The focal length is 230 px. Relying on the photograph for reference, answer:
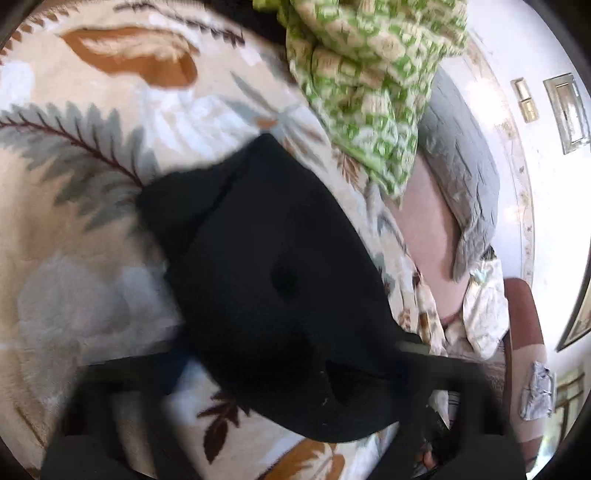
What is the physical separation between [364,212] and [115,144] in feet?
1.119

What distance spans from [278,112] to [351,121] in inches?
5.66

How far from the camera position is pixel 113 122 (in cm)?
9.5

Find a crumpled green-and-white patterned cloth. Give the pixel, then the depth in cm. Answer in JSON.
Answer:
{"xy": [369, 85], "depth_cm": 29.5}

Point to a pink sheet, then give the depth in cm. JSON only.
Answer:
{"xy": [428, 229], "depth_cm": 54.2}

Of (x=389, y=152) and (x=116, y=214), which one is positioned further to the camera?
(x=389, y=152)

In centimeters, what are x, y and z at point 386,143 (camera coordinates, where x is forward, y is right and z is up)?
(34.4, 18.0, 17.2)

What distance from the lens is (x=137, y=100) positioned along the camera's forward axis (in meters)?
0.109

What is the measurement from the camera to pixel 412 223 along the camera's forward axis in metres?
0.546

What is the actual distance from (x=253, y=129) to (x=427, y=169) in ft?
1.594

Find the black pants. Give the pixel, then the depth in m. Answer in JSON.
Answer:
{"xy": [266, 280], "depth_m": 0.132}

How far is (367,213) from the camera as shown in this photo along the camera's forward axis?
35.8 centimetres

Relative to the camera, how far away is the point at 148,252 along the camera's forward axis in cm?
10.0

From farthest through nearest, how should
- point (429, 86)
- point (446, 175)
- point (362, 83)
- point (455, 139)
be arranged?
point (446, 175), point (455, 139), point (429, 86), point (362, 83)

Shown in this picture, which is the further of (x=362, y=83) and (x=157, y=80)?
(x=362, y=83)

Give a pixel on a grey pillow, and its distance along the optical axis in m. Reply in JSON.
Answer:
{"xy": [458, 162], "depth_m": 0.398}

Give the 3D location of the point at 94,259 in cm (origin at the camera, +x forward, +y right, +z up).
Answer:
(7.8, -8.7, -0.8)

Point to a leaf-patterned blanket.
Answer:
[85, 229]

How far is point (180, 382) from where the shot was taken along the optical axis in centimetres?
9.0

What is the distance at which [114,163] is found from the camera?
94mm

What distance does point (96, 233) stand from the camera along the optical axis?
0.266 ft

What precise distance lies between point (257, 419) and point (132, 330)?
0.310ft
